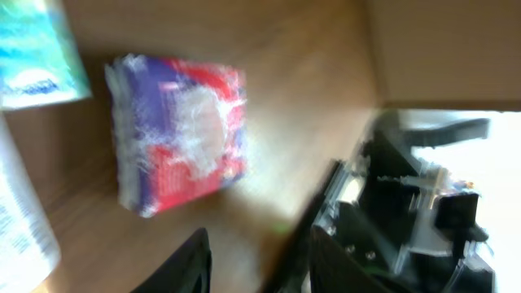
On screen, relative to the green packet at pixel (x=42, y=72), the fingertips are lower.
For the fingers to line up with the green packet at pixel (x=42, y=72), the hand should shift 15.0 centimeters to the left.
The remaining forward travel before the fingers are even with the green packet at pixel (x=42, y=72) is 11.3 centimeters.
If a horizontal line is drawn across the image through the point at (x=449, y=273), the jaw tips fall above it.
